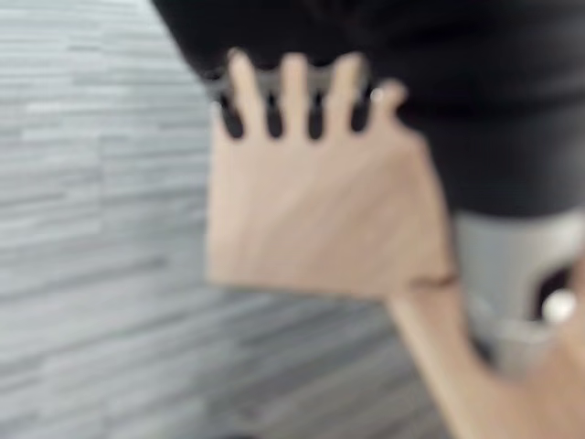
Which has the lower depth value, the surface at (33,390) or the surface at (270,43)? surface at (270,43)
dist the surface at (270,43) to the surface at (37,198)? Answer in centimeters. 63.0
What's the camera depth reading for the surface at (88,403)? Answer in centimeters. 37.3
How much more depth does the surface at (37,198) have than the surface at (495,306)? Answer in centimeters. 40.8
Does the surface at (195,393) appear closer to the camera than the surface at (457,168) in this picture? No
